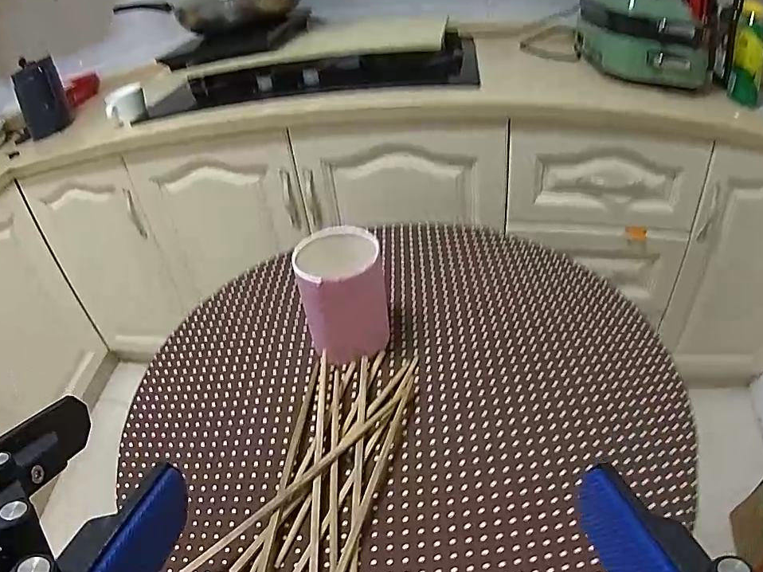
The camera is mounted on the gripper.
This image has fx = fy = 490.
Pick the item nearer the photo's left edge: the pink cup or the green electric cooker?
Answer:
the pink cup
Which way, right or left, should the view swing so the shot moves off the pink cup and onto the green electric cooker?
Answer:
right
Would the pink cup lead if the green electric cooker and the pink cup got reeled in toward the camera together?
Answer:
yes
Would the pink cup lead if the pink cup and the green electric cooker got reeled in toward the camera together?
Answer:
yes
